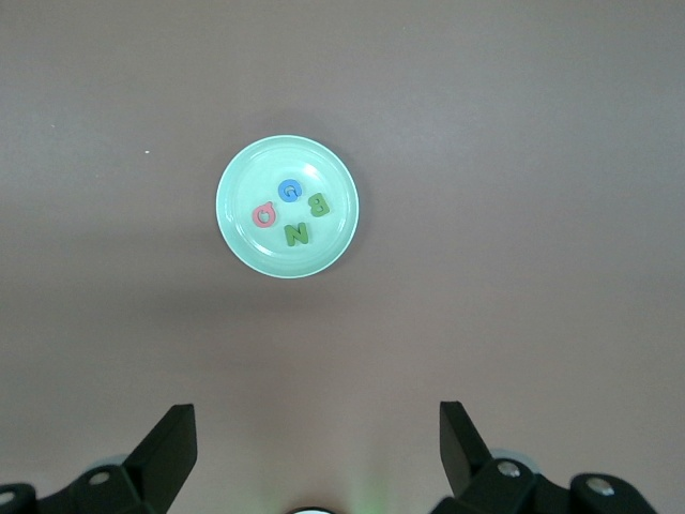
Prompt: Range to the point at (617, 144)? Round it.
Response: 58cm

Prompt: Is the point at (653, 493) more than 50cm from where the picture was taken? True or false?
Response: true

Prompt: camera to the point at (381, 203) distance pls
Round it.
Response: 59cm

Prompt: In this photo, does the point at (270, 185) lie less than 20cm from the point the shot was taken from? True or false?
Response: false

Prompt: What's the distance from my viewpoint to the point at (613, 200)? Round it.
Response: 59cm

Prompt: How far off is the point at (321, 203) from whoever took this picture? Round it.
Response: 59cm

